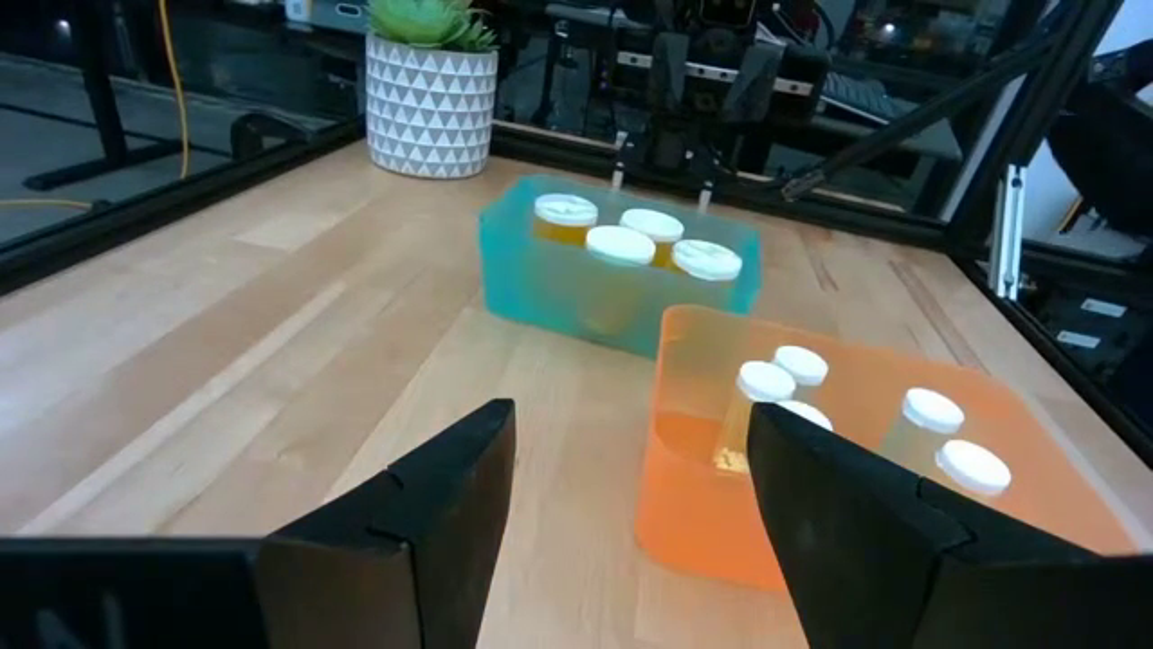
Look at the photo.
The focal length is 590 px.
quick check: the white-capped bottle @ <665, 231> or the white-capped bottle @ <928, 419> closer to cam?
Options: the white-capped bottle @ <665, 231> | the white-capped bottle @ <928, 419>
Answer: the white-capped bottle @ <928, 419>
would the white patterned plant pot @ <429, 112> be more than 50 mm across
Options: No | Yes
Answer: Yes
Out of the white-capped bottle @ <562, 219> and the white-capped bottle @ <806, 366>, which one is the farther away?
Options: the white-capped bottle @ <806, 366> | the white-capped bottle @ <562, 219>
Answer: the white-capped bottle @ <562, 219>
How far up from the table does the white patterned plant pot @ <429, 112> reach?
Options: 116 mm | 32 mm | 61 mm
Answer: 116 mm
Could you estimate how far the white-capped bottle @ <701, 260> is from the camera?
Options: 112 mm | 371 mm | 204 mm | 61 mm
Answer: 371 mm
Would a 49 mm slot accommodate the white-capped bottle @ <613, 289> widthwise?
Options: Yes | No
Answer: Yes
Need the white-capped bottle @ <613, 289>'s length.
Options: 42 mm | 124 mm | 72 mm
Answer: 72 mm
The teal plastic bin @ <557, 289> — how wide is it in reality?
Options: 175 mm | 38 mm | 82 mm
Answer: 175 mm
